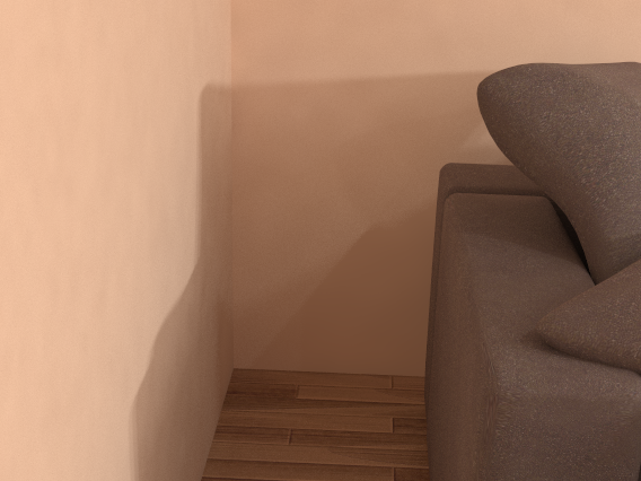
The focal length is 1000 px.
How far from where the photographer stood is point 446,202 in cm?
239

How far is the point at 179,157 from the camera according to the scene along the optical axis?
2100 mm

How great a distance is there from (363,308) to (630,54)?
41.9 inches

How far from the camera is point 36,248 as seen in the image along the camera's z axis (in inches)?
47.3

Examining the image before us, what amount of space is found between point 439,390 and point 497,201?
1.51 feet

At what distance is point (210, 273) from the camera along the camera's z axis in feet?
8.48

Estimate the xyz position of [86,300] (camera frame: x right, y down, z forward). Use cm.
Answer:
(-33, 9, 143)

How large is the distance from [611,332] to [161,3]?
0.99 m

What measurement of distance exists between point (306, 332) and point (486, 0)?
1121 millimetres

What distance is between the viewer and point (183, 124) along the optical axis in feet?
6.96

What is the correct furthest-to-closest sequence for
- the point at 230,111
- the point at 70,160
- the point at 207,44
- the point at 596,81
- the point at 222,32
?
1. the point at 230,111
2. the point at 222,32
3. the point at 207,44
4. the point at 596,81
5. the point at 70,160

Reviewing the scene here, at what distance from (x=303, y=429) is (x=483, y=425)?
1.32 m

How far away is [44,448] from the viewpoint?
49.7 inches

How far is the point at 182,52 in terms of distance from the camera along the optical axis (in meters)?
2.08

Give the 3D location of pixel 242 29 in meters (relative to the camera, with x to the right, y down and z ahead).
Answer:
(-0.22, -0.58, 2.78)

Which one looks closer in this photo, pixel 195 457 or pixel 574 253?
pixel 574 253

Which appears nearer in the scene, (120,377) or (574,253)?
(120,377)

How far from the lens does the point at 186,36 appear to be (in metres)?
2.12

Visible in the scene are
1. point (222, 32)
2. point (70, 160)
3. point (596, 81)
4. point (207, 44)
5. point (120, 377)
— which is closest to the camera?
point (70, 160)

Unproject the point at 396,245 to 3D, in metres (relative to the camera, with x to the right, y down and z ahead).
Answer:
(0.23, 0.02, 2.97)

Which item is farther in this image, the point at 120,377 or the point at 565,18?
the point at 565,18

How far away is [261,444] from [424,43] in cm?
119

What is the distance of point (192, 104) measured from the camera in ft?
7.29
